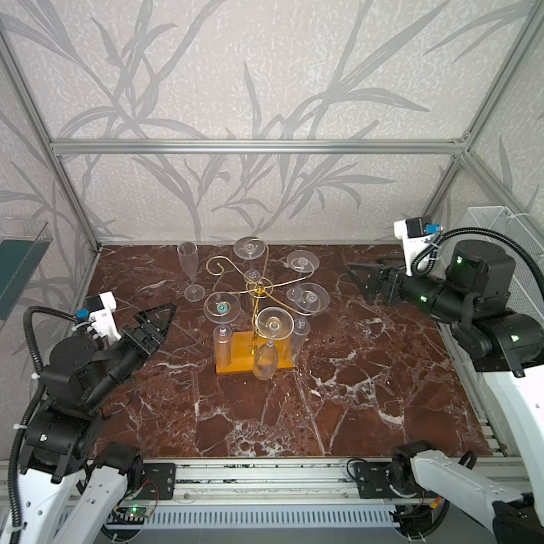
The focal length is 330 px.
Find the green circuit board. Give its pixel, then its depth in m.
(133, 511), 0.715 m
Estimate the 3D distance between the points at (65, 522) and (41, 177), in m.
0.847
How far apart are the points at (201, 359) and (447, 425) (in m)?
0.653
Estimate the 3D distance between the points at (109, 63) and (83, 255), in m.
0.652
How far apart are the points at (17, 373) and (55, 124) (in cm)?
67.6
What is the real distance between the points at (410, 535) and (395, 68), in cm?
106.4
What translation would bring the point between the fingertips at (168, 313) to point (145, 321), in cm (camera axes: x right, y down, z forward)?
-1.7, 0.2, -9.2
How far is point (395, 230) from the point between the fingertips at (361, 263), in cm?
10.5
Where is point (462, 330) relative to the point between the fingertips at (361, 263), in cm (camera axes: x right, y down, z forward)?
6.2, 9.3, -19.3
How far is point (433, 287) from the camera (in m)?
0.511
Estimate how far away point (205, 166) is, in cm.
104.0
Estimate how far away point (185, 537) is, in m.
0.690
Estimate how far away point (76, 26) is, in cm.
76.0
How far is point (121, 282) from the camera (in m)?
1.124
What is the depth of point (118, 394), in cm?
88.3
